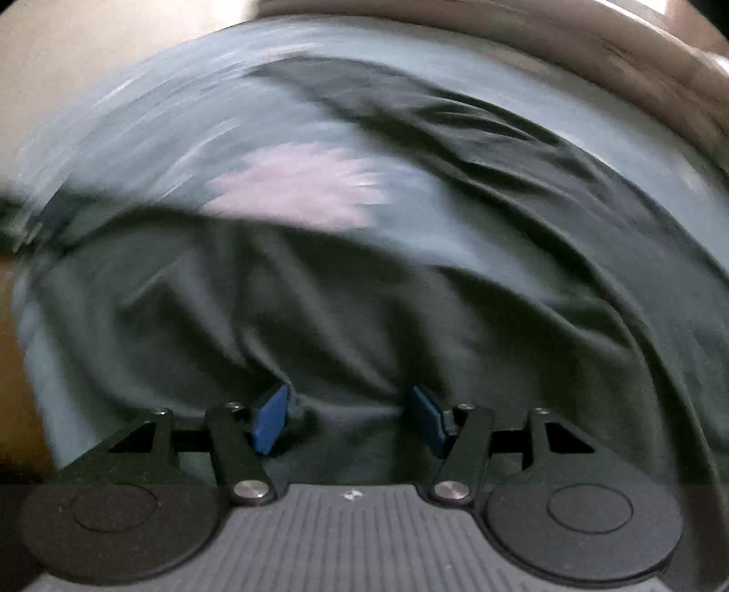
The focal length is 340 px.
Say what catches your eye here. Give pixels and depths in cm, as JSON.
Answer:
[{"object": "crumpled dark cloth", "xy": [318, 318], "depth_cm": 17.8}]

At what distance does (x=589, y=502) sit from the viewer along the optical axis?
0.045 m

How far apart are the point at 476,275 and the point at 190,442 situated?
174 mm

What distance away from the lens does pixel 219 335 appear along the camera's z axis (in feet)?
0.593

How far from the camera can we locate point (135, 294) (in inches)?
7.90

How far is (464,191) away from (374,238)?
92mm

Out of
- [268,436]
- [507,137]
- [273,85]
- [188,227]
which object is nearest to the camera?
[268,436]

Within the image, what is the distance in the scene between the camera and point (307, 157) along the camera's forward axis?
281 mm

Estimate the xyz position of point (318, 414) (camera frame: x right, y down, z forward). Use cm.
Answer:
(-1.8, 4.7, 15.5)

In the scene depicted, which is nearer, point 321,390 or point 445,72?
point 321,390

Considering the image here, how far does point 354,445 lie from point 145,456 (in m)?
0.104

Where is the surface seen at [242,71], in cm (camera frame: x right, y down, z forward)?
(-19.1, -40.5, 44.0)

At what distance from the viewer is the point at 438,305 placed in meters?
0.187

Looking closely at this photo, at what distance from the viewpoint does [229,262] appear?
208 mm

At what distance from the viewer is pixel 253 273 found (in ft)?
0.656

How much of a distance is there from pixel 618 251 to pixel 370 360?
0.226 metres

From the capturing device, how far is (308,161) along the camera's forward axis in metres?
0.277

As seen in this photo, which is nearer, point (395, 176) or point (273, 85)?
point (395, 176)
